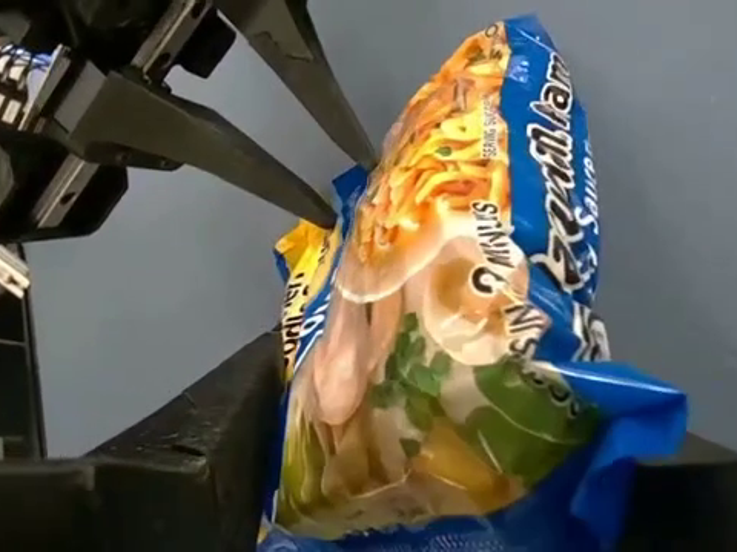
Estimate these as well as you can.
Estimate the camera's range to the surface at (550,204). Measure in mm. I'd estimate 87 millimeters.
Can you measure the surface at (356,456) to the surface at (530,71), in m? 0.091 meters
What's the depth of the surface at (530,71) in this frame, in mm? Close to 114 millimeters.
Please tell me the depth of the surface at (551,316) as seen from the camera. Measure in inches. It's about 2.8 inches away.
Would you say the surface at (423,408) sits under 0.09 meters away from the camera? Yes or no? yes
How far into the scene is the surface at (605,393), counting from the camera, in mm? Looks like 62 millimeters.
